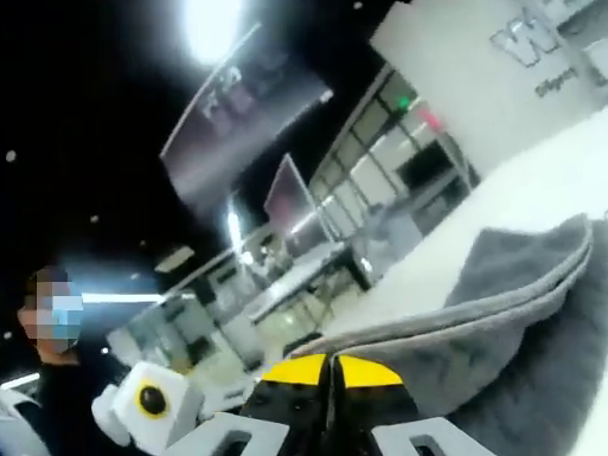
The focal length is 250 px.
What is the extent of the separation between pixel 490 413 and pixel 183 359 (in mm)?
5231

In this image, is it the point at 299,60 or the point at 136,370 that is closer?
the point at 136,370

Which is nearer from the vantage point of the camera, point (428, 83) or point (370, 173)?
point (428, 83)

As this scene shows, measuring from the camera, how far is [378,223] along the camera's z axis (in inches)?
91.46

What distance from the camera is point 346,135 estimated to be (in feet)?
14.396

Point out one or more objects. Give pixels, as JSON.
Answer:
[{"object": "towel", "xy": [512, 326]}, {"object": "person", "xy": [50, 373]}]

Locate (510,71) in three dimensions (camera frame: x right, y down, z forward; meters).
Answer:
(1.924, -1.585, 1.438)

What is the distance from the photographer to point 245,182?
0.702 m

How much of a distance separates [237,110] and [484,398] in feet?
2.487

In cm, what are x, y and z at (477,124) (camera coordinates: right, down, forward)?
(179.8, -114.0, 203.9)

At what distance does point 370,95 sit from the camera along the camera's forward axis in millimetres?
3504

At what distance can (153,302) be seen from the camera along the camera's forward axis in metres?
4.263

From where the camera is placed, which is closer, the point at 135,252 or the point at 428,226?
the point at 428,226

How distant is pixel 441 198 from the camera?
2202 millimetres

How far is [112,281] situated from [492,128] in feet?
18.413

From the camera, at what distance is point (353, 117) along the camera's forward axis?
13.246 ft

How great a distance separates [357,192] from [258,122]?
440.1cm

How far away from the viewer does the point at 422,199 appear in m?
2.151
